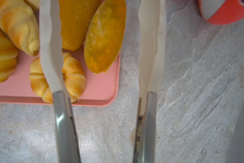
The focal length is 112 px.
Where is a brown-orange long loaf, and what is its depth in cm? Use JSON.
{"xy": [105, 33], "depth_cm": 17.0}
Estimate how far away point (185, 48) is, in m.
0.245
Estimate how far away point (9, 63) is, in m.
0.175
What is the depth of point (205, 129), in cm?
28.3
